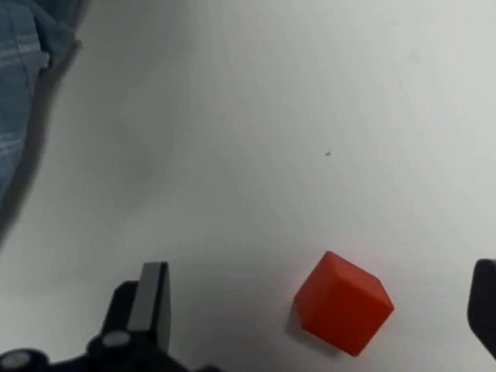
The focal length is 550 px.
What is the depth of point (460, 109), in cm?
39.8
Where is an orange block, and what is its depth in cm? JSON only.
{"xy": [343, 304], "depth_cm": 39.5}
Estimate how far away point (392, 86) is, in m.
0.40
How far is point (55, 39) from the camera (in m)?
0.38
